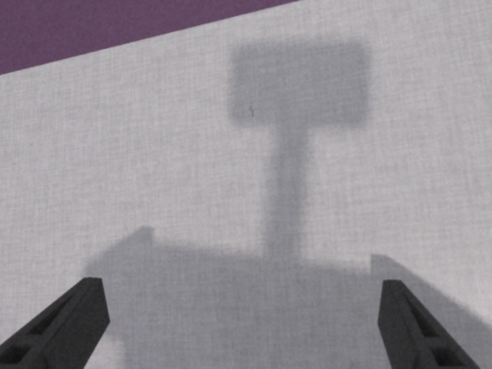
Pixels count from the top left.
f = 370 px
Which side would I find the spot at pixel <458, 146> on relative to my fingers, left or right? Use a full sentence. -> Relative to the end effector, the spot at pixel <458, 146> falls on the right.
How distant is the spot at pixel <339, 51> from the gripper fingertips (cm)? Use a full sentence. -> Right now, the spot at pixel <339, 51> is 10.2 centimeters from the gripper tips.
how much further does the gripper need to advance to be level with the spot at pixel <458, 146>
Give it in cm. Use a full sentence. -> Counting only the direction the gripper points, the spot at pixel <458, 146> is ahead of the jaw tips by 3.2 centimeters.
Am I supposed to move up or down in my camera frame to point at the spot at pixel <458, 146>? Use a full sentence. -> For the fingers to point right at the spot at pixel <458, 146>, the wrist-cam view says move up.
